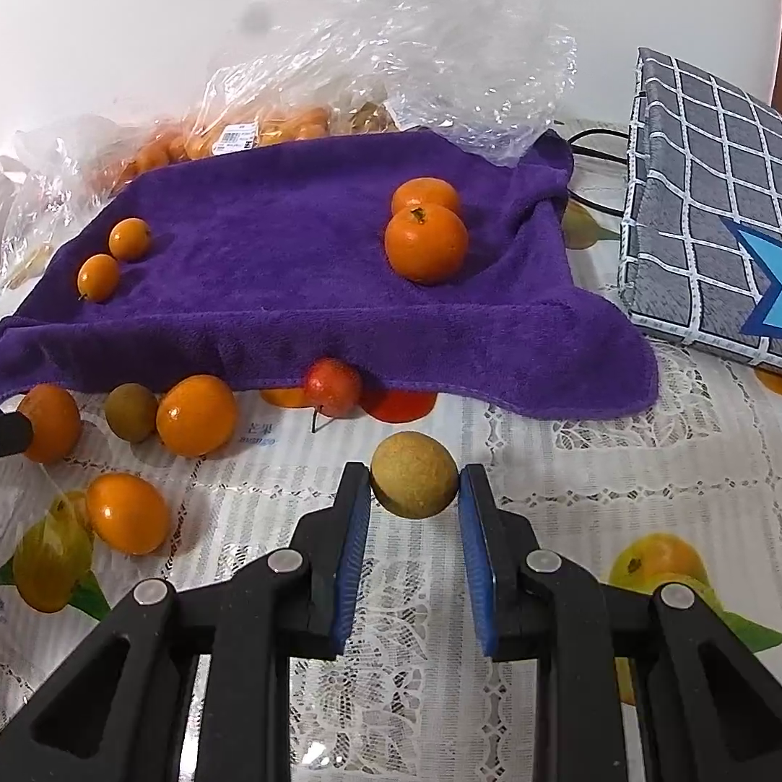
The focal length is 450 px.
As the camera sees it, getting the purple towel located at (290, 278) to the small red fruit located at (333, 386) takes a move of 3.8 cm to the right, 5.7 cm down and 6.9 cm back.
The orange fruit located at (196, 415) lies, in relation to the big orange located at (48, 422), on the right side of it in the image.
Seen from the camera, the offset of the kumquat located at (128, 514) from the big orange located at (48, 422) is 7.1 cm to the right, 2.7 cm down and 2.8 cm back.
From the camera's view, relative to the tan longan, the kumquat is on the left.
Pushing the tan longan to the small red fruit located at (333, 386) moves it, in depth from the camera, farther
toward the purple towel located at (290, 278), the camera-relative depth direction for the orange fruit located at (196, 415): farther
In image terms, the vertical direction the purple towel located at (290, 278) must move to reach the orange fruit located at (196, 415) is down.
